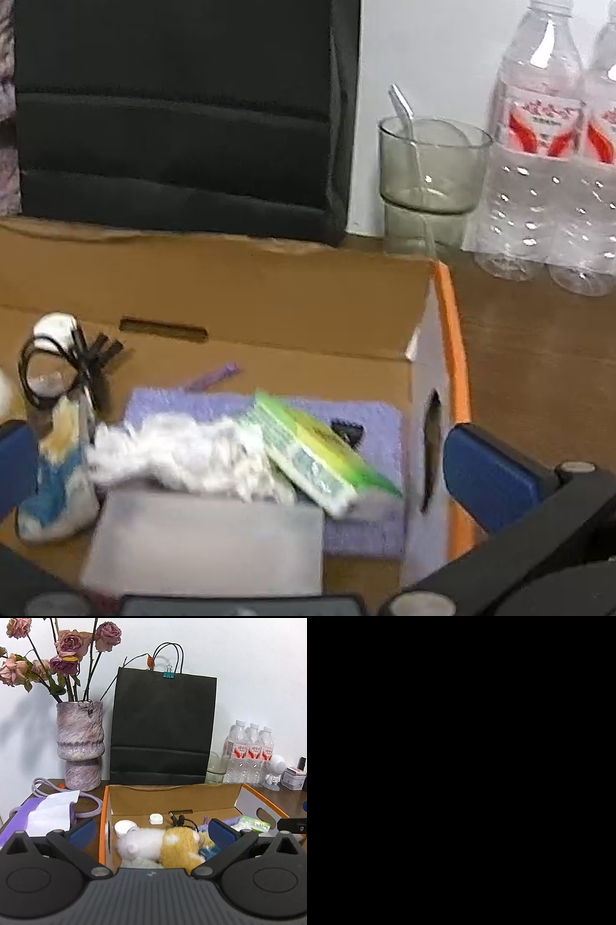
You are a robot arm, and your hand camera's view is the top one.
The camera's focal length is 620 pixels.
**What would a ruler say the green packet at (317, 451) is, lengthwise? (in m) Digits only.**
0.071

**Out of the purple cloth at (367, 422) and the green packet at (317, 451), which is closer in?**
green packet

